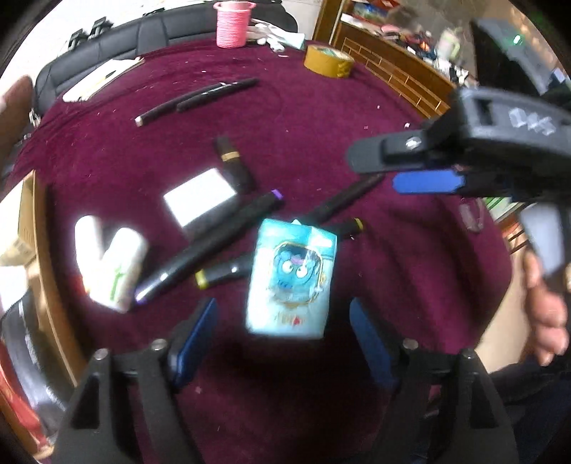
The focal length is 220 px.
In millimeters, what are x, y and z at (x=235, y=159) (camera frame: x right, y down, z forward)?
(-48, -79, 199)

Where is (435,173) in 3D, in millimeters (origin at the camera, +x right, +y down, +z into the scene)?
(123, -55, 143)

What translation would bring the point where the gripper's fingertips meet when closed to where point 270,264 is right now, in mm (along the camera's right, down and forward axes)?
(-9, -19, 15)

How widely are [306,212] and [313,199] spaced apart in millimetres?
19

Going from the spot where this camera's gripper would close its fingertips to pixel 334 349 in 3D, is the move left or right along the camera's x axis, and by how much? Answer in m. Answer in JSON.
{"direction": "right", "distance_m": 0.039}

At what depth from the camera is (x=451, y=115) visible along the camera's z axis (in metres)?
0.05

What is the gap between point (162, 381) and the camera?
2.03 inches

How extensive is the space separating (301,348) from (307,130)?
0.25 meters

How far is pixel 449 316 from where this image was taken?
17.9 cm

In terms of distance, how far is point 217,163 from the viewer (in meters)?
0.21

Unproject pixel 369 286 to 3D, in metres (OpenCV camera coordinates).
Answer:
(0.075, 0.041, 0.181)

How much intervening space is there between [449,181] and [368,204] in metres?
0.10

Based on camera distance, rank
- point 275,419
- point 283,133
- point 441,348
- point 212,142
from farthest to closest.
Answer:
point 283,133
point 212,142
point 441,348
point 275,419

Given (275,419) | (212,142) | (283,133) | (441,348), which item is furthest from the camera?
(283,133)

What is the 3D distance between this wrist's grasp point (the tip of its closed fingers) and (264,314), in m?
0.02

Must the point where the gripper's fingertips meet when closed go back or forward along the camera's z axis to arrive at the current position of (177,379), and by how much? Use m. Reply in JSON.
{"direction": "back", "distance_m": 0.072}

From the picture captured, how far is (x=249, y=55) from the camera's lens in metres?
0.37

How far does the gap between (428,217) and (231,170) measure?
0.24 meters

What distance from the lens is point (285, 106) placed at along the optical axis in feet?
0.93

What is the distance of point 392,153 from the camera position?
0.09 meters

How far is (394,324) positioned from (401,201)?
14.7 centimetres

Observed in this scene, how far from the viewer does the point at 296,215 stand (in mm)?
200

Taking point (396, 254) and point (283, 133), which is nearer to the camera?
point (396, 254)

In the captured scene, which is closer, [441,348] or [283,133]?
[441,348]

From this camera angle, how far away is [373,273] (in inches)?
7.37

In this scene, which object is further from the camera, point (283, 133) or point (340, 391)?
point (283, 133)

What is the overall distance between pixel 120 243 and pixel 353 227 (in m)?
0.20
